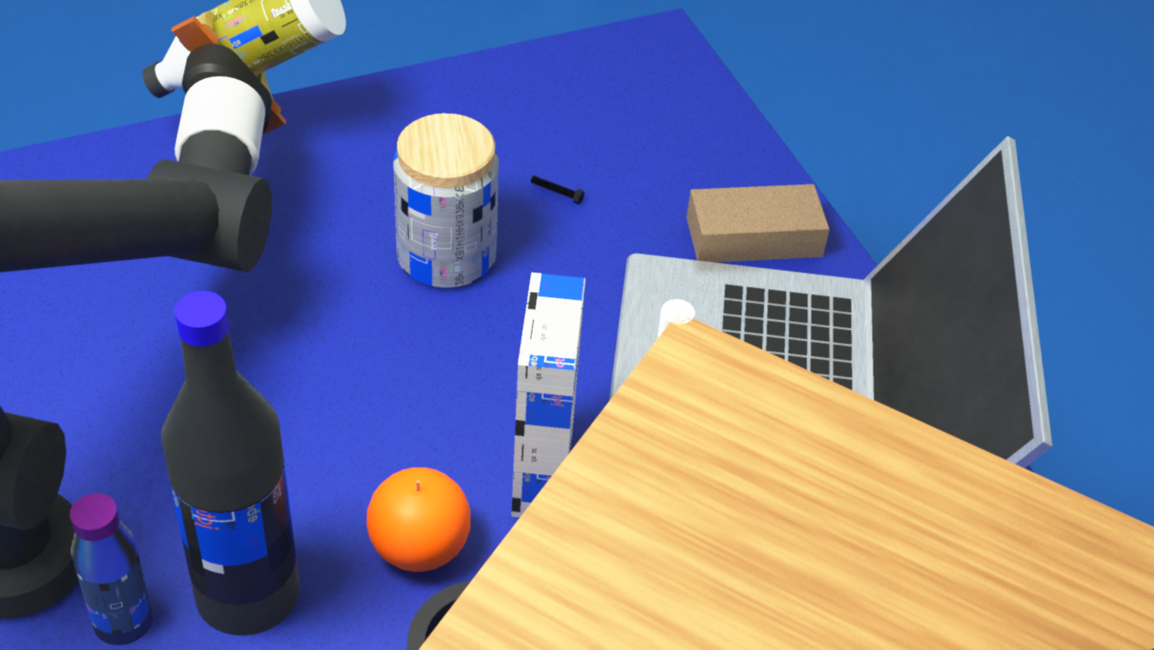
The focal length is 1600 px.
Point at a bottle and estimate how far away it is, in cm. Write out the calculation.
Pixel: (228, 481)
Endpoints: (168, 474), (282, 451)
Span in the image = √((282 − 168)² + (474 − 451)²) = 116 px
Real span ≈ 7.4 cm
Distance from the camera = focal length × real span / span in the image = 1600 × 7.4 / 116 = 102.1 cm
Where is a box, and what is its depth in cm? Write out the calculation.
Pixel: (757, 223)
Endpoints: (689, 226), (826, 220)
Span in the image = √((826 − 689)² + (226 − 220)²) = 137 px
Real span ≈ 12.3 cm
Distance from the camera = focal length × real span / span in the image = 1600 × 12.3 / 137 = 143.6 cm
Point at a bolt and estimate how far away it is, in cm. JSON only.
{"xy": [559, 189], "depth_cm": 148.8}
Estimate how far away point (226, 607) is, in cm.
112.9
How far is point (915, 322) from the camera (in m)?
1.30
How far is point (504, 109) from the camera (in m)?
1.58
